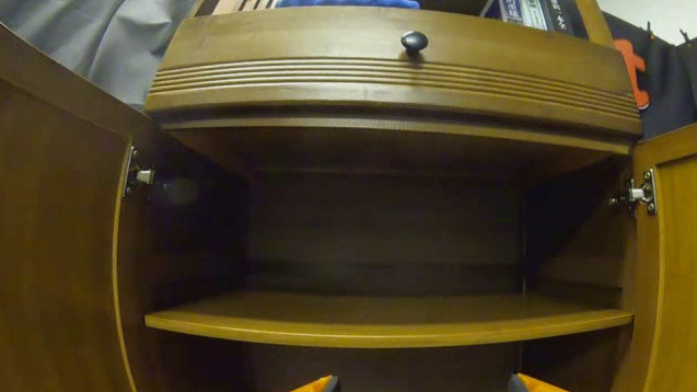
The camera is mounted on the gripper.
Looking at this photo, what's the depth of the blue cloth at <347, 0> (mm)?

349 millimetres.

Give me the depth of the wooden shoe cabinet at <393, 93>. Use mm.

284 millimetres.

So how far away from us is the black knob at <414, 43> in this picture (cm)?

28.4 centimetres.

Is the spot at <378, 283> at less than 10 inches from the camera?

No.

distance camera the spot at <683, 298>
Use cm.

18.9 centimetres.

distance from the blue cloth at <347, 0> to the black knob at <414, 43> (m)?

0.135 metres.

